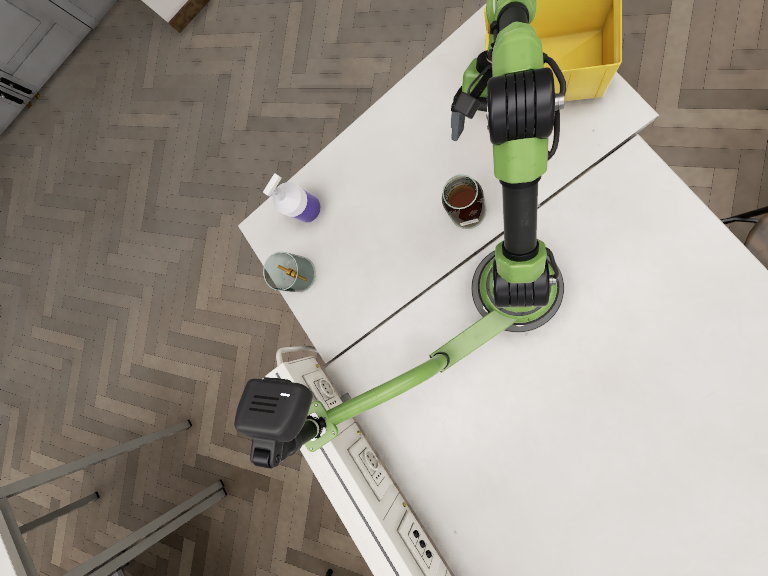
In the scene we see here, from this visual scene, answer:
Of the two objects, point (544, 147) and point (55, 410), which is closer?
point (544, 147)

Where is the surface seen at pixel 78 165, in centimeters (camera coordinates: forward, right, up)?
(248.3, -186.8, 74.9)

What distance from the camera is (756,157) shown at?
4.901ft

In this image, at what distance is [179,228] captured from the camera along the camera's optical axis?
224.1 centimetres

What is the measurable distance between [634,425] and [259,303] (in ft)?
5.635

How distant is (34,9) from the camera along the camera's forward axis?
7.417 feet

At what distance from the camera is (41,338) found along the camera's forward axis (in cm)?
251.1

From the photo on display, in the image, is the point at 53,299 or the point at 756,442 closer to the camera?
the point at 756,442

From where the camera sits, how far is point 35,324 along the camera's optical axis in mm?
2531

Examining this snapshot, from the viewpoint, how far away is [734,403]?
74.2 centimetres

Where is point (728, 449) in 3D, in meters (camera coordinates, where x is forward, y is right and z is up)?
(0.742, 0.629, -0.295)

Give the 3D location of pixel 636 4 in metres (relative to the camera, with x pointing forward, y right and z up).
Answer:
(1.631, 1.014, 1.139)

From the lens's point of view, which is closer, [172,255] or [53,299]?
[172,255]

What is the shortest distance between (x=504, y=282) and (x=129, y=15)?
2.975 meters

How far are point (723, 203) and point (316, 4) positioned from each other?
6.666 ft

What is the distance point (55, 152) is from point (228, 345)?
1.750 meters

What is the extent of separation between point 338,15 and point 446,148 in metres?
1.554

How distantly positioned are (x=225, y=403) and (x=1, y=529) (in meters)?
0.923

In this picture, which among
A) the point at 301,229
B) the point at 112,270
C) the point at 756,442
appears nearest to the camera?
the point at 756,442

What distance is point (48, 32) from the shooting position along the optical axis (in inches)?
93.64

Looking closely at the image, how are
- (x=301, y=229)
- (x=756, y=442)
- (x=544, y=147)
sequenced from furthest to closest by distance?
(x=301, y=229) > (x=756, y=442) > (x=544, y=147)

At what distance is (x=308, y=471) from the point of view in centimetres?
195.6

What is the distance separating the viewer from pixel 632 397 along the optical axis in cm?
79.0
